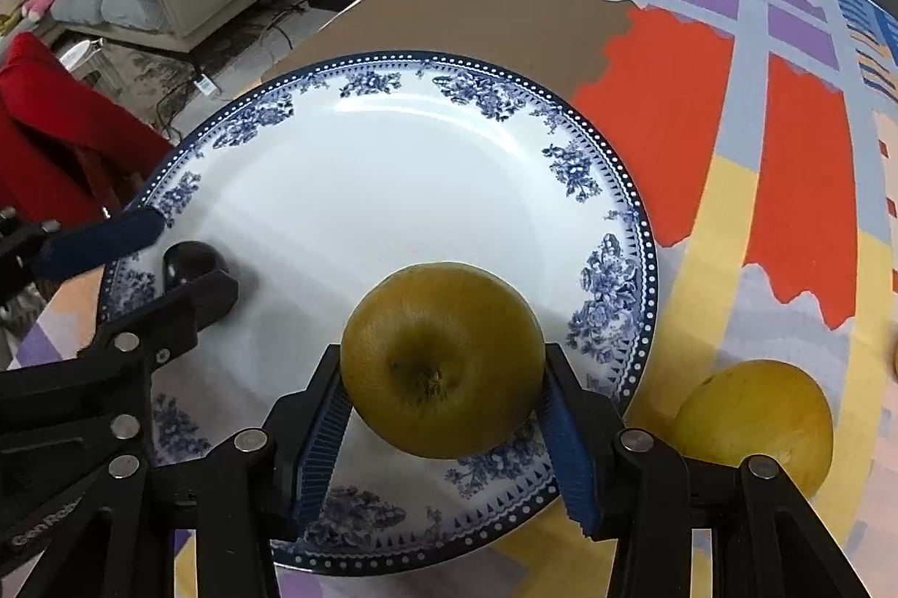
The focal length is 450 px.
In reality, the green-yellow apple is 4.6 centimetres wide.
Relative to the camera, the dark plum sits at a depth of 14.0 centimetres.
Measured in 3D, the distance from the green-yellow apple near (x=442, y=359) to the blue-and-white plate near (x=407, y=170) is 10.4 centimetres.
